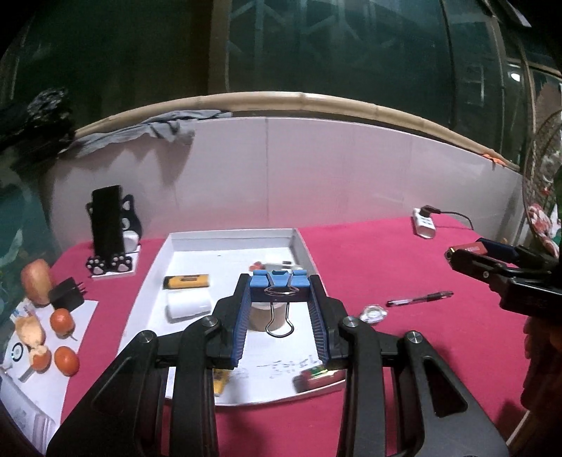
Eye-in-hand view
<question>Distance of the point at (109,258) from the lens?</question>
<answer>Approx. 29.8 cm</answer>
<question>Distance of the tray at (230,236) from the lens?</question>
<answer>Approx. 40.4 cm</answer>
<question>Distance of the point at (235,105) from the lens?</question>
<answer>Approx. 37.9 cm</answer>
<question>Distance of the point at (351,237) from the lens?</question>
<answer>Approx. 46.6 cm</answer>
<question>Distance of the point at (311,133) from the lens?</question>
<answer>Approx. 40.8 cm</answer>
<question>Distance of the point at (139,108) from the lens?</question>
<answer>Approx. 32.5 cm</answer>
